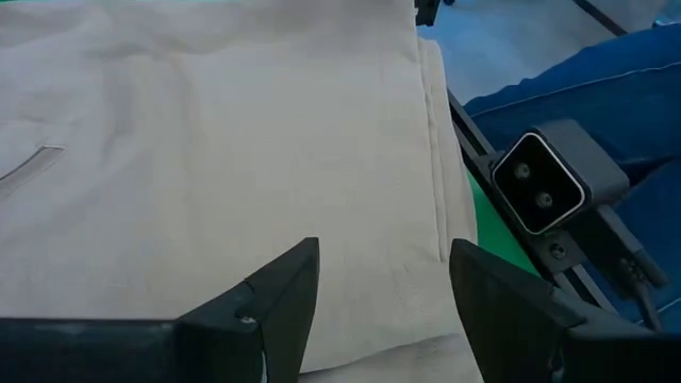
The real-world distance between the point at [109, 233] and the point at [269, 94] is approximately 5.2 in.
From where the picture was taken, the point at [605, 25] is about 65.1 in away.
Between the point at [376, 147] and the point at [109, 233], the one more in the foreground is the point at [109, 233].
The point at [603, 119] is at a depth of 19.1 in.
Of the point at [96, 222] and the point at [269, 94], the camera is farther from the point at [269, 94].
